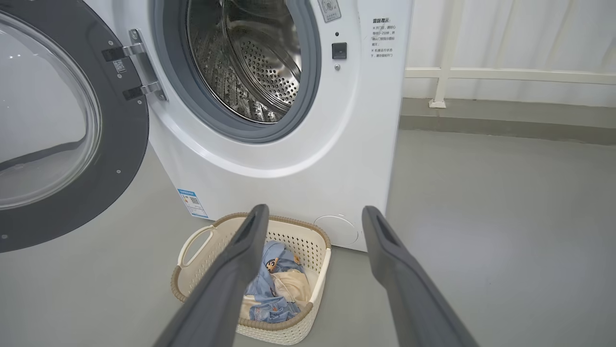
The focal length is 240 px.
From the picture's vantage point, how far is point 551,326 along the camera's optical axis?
1.425ft

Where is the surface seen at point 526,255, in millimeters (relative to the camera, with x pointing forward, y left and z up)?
(559, -536, -153)

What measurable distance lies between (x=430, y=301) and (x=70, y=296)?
88.4 centimetres

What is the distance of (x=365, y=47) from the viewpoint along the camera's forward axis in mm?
321

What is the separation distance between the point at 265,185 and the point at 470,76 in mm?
1110

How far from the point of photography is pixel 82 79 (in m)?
0.389

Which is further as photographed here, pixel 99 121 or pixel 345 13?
pixel 99 121

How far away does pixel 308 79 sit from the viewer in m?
0.389

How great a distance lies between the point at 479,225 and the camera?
2.129ft

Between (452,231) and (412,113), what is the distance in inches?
26.72

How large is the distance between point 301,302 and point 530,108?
1316 mm

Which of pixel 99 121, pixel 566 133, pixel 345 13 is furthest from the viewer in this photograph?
pixel 566 133

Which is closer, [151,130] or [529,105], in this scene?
[151,130]

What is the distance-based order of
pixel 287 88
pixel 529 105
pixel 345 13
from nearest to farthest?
pixel 345 13 < pixel 287 88 < pixel 529 105

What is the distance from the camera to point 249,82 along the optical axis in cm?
77.3

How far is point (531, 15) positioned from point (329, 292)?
4.236 ft

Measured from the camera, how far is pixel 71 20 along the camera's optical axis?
358 mm

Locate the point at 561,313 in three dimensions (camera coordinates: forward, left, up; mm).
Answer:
(448, -514, -245)

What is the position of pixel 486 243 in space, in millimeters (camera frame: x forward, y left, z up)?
(602, -463, -131)

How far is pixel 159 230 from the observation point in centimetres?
76.5

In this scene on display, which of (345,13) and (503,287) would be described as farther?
(503,287)

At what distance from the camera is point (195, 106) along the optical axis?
508 millimetres

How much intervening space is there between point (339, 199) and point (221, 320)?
456 millimetres
